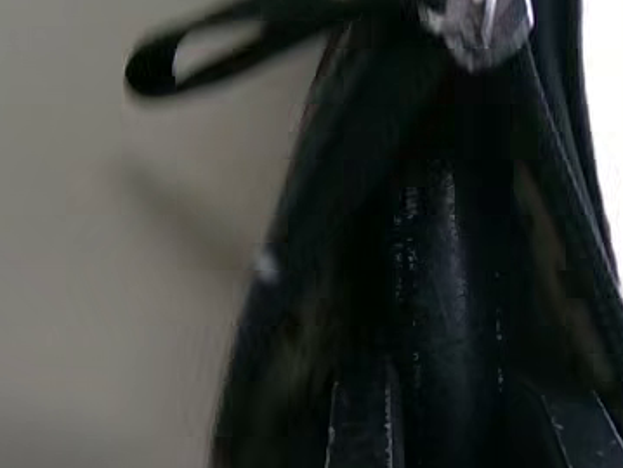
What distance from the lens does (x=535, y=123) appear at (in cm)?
7.7

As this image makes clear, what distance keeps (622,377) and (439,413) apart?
0.069 feet

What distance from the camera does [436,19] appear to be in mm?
76

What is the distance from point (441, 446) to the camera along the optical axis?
0.253 ft

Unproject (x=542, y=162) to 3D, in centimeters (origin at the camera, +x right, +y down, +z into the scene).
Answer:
(2.7, -0.8, 7.7)

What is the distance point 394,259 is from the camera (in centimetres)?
8.5

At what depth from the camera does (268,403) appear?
0.07 meters

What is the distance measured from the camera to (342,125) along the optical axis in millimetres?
79

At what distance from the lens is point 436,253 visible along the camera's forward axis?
8.3cm

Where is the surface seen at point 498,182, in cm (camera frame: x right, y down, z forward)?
(2.3, -0.6, 8.1)

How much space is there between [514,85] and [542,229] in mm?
17

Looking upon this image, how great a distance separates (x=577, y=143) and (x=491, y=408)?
3.5 cm

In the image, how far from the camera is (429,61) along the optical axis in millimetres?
77
